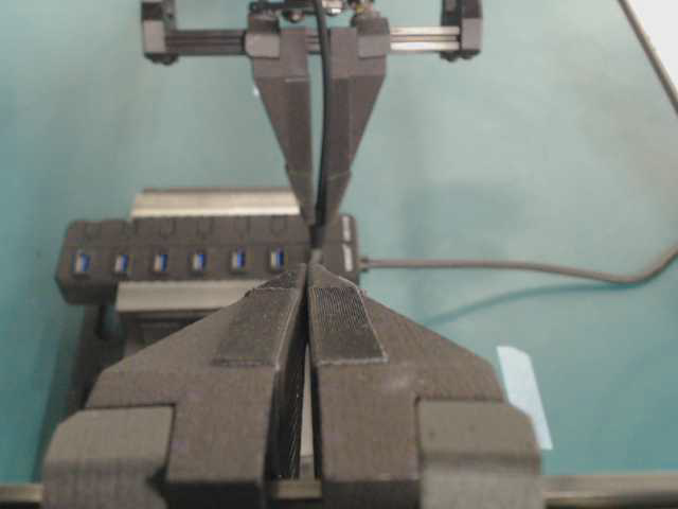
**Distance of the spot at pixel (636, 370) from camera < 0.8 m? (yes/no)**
yes

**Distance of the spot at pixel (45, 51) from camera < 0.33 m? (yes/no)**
no

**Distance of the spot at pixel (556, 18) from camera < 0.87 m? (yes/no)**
yes

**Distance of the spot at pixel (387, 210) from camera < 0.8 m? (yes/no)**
yes

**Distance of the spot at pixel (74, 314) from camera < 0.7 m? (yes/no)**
yes

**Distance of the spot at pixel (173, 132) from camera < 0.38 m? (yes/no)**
no

